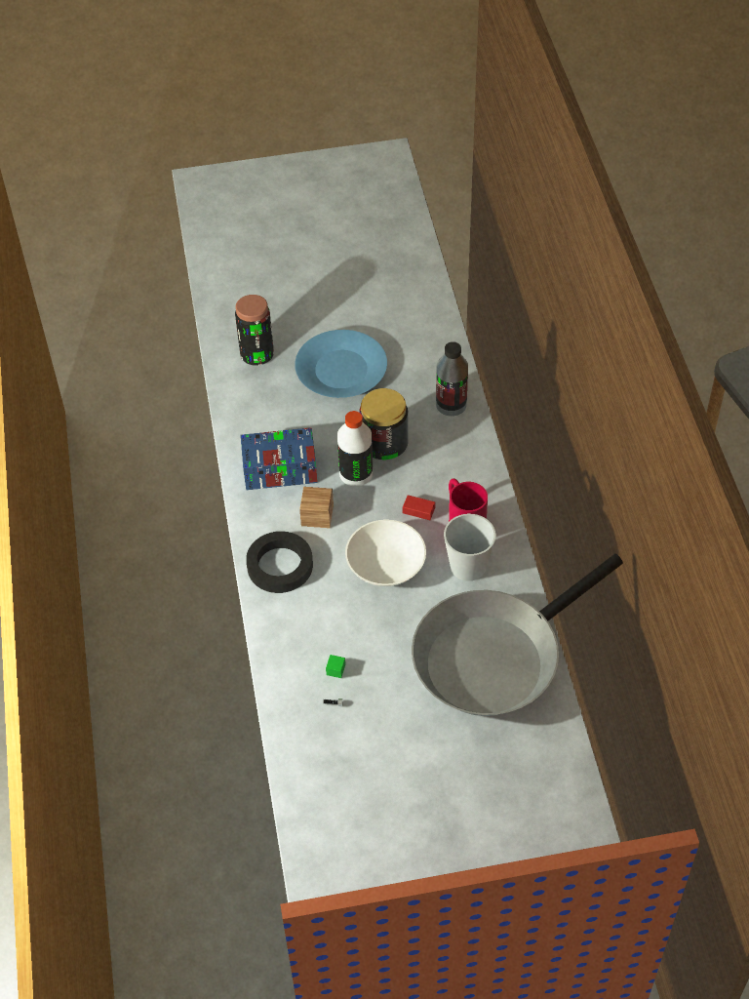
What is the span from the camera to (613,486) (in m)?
2.720

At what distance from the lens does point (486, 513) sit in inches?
106.81

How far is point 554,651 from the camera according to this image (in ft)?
8.423

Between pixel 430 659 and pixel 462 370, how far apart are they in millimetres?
561

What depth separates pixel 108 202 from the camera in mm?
4388

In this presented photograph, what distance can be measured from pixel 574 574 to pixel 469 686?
64.0cm

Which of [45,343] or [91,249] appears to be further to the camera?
[91,249]

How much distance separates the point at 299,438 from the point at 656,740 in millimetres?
820

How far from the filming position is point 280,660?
2.613 m

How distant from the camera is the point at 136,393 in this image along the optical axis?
3.950 metres

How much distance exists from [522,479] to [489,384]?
1.073ft

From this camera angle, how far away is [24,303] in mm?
3367

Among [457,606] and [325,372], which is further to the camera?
[325,372]

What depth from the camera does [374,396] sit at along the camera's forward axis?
2821 mm

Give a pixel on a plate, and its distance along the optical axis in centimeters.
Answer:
[340, 363], 301.4 centimeters

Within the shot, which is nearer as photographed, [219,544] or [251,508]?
[251,508]

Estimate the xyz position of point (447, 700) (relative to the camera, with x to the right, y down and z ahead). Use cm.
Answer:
(11.8, 32.6, 254.5)

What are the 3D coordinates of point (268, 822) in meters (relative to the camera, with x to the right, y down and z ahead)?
(-0.217, 0.663, 3.224)
